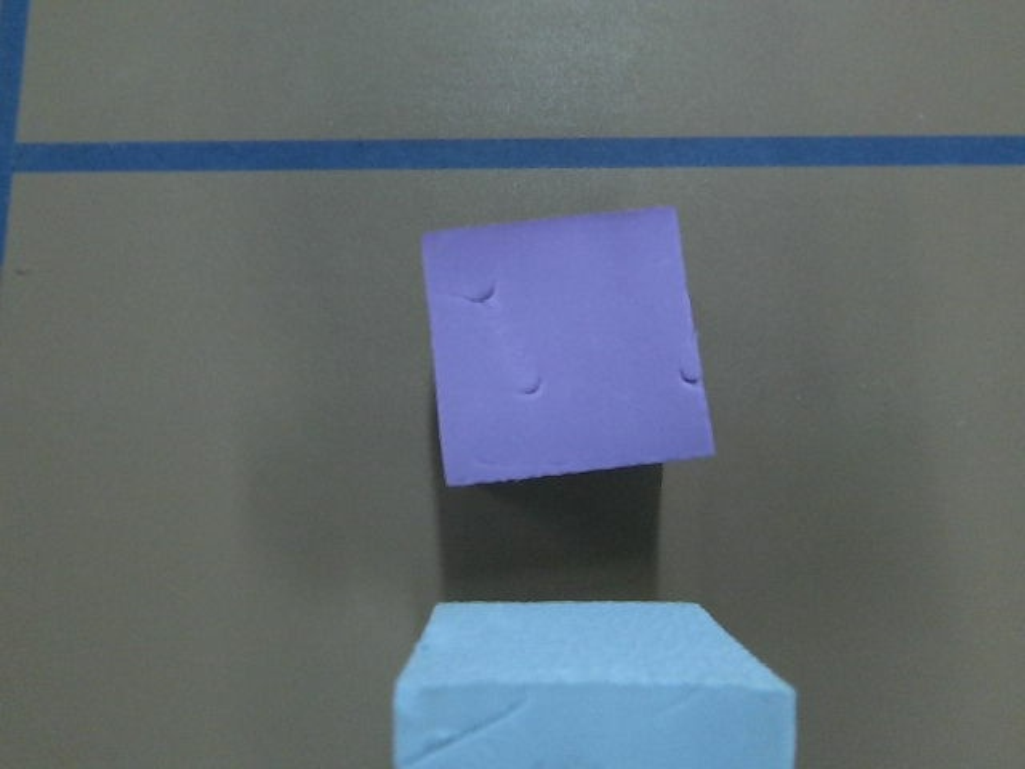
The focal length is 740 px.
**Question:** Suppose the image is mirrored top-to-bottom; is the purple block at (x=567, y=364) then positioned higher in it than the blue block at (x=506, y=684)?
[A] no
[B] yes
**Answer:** A

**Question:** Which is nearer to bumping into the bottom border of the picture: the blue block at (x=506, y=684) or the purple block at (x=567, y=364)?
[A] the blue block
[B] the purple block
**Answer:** A

